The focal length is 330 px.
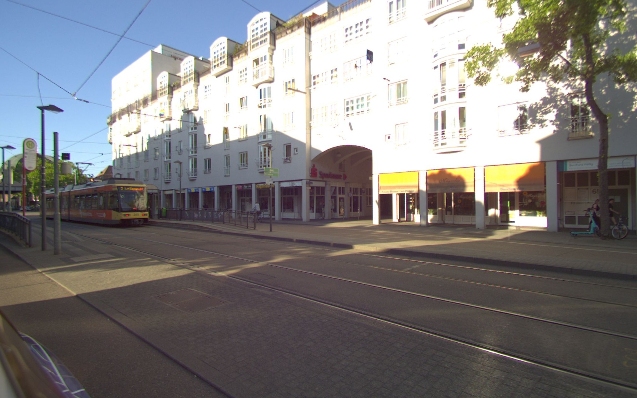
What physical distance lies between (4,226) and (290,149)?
1876 centimetres

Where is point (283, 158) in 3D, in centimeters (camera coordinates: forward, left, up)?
(2912, 265, 336)

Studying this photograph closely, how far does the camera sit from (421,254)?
9.58 m

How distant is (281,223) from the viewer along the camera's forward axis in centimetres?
2840

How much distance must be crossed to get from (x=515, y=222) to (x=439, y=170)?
5501 mm

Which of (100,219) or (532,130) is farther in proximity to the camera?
(100,219)

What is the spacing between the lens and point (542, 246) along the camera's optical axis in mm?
11593

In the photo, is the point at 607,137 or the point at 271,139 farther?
the point at 271,139

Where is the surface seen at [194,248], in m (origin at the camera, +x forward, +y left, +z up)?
(11.78, 4.23, -1.77)

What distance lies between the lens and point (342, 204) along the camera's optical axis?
103 ft

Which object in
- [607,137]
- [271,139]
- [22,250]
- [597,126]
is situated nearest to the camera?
[22,250]

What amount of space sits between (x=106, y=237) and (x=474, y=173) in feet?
65.4

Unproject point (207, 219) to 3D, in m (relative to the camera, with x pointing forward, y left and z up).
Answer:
(22.77, 7.32, -1.42)

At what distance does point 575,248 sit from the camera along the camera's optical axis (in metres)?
11.1

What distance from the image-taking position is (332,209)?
31.2 m

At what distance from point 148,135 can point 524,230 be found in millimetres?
47680

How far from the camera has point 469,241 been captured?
1306 centimetres

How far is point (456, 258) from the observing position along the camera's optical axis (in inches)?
347

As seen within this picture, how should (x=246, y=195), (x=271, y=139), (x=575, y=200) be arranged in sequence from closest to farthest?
(x=575, y=200) < (x=271, y=139) < (x=246, y=195)

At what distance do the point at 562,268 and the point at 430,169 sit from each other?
13.9 m

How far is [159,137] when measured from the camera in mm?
45588

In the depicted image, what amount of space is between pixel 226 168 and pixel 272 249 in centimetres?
2513

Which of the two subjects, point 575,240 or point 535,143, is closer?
point 575,240
